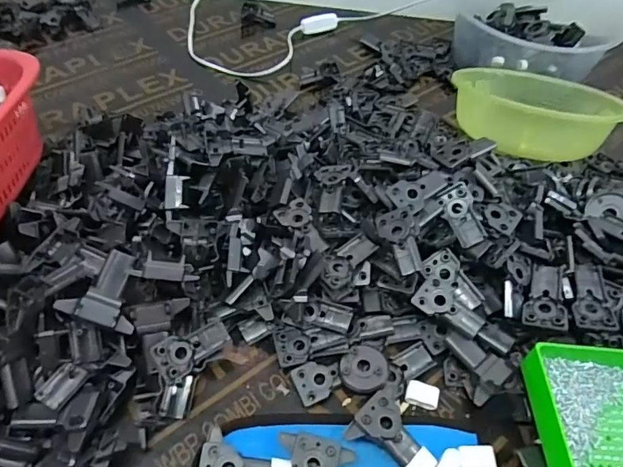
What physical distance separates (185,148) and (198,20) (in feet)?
1.314

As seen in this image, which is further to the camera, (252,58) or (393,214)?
(252,58)

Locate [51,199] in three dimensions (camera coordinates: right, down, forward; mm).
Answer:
(-259, -33, 474)

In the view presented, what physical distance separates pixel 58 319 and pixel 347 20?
63.3 centimetres

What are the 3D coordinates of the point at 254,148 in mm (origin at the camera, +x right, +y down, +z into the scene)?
(-55, -82, 462)

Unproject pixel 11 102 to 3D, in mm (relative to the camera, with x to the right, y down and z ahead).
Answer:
(-252, -110, 400)

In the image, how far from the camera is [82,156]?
1.535 feet

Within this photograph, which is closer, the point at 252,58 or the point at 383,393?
the point at 383,393

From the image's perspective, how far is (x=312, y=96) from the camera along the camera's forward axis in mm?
650

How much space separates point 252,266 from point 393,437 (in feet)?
0.579

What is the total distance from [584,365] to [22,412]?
439 mm

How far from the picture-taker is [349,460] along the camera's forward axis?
349mm

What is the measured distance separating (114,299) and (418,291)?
0.826 ft

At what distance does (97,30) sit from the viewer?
28.67 inches

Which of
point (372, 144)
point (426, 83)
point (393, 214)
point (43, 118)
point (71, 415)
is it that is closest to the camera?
point (71, 415)

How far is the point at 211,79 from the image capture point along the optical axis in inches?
26.07

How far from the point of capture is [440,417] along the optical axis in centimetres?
39.0

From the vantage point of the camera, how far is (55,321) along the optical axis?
13.94 inches

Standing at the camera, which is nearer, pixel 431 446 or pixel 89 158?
pixel 431 446

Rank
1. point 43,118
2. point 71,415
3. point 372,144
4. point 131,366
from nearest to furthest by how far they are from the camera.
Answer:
point 71,415, point 131,366, point 372,144, point 43,118

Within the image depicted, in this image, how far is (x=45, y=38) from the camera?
2.306 feet

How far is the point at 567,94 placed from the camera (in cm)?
58.7

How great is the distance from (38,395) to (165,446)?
0.329 ft
